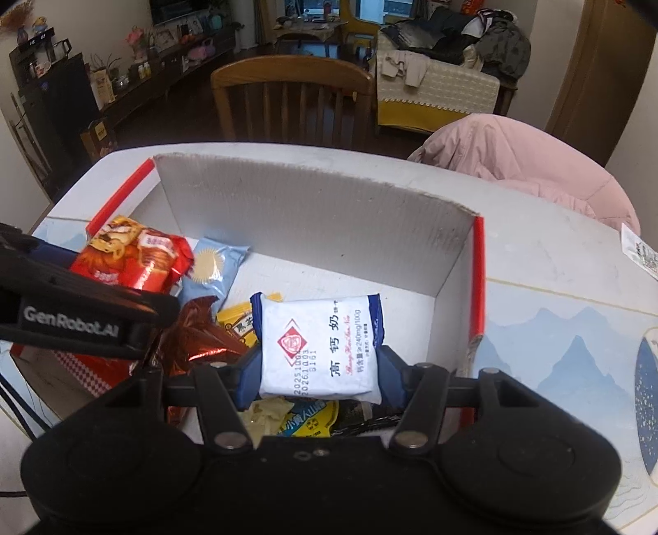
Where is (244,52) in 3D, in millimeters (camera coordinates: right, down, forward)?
(-1070, -3122, 3260)

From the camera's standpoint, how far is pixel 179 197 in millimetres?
267

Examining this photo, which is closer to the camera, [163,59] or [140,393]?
[140,393]

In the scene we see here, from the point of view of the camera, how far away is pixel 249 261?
297 millimetres

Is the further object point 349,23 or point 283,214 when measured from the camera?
point 349,23

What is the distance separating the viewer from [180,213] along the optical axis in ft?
0.938

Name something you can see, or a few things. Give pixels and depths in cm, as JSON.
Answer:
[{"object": "white milk-tablet packet", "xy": [319, 346], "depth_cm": 14.3}, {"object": "pale blue packet", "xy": [214, 268], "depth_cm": 27.2}, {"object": "yellow packet", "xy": [241, 325], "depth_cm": 23.2}, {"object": "crumpled brown foil wrapper", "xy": [198, 329], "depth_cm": 20.7}]

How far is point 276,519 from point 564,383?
315 mm

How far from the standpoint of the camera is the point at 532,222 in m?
0.343

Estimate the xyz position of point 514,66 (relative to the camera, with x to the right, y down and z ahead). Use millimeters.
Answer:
(1077, -1199, 1149)

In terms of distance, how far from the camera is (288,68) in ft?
2.190

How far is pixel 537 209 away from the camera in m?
0.360

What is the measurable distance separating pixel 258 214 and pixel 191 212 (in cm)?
7.8

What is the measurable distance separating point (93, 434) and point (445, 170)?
0.458 m

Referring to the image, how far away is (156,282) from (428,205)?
17.9 cm

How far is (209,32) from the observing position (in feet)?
8.789

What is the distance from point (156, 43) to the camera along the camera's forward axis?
2109 mm

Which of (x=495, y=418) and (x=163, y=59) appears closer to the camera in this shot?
(x=495, y=418)
